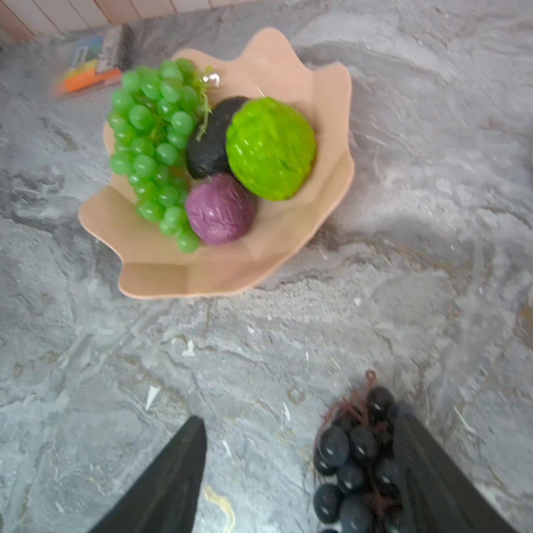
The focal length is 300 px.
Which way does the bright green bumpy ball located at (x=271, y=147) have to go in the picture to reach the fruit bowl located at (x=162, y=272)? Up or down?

down

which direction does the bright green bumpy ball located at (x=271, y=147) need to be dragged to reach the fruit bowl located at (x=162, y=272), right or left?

left

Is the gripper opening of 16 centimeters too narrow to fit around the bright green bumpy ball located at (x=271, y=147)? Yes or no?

no

